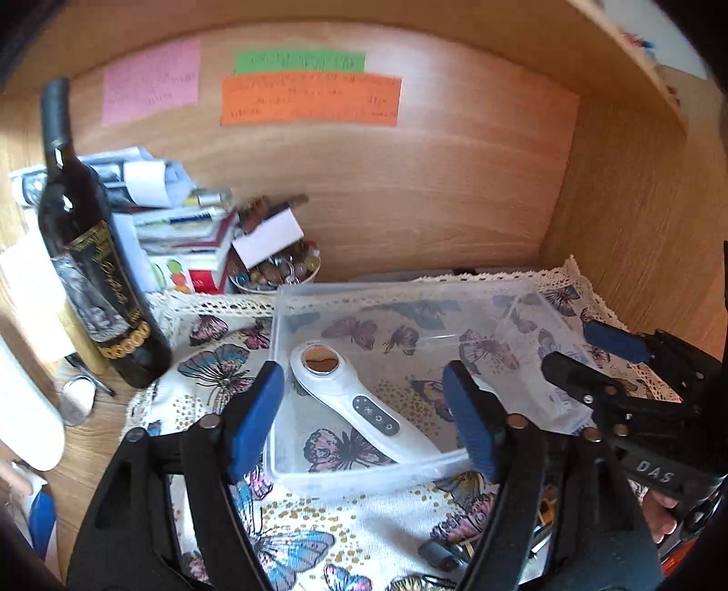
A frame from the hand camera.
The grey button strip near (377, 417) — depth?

7.6 in

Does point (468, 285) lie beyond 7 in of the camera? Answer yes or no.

yes

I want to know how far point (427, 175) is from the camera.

13.3 in

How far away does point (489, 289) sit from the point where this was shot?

14.2 in

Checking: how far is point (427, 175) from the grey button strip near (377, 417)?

11.6 in

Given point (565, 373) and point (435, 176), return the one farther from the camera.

point (435, 176)

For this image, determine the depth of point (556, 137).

12.5 in

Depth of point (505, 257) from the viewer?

17.6 in

